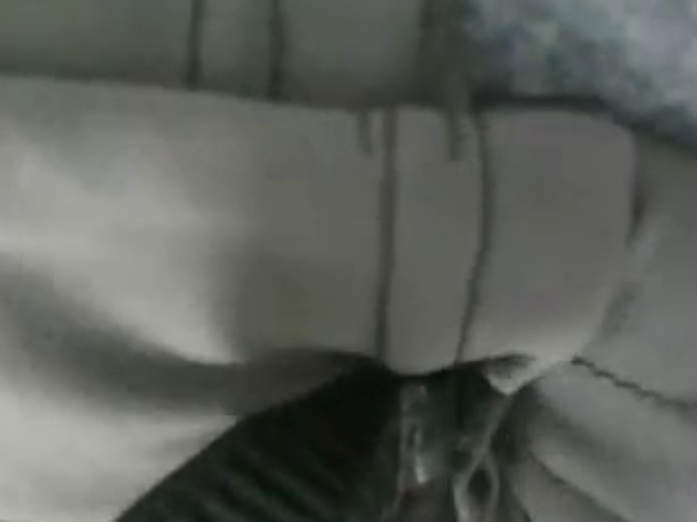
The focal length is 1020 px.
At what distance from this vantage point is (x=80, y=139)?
0.284 feet

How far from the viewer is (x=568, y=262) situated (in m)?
0.094

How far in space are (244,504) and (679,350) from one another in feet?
0.151

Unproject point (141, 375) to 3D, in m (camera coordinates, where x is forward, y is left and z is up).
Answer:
(0.107, 0.020, -0.011)

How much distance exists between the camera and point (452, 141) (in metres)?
0.088

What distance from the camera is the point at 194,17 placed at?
0.086m

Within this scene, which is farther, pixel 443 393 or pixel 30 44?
pixel 443 393

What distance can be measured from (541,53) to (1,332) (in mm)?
56

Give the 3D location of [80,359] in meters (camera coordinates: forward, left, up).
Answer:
(0.105, 0.025, -0.009)

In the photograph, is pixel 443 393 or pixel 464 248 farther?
pixel 443 393

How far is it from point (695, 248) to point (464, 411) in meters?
0.039

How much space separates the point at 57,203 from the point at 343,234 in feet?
0.078

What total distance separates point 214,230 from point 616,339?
4.3 cm

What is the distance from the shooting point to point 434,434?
124 mm

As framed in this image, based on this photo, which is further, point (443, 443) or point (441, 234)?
point (443, 443)

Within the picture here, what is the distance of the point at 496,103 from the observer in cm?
9.3

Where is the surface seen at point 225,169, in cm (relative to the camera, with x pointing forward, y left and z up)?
(8.8, 1.0, 0.8)

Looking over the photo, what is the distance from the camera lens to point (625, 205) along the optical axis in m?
0.092

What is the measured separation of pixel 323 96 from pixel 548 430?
54 millimetres

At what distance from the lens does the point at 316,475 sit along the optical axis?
0.104 metres

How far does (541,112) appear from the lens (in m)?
0.091
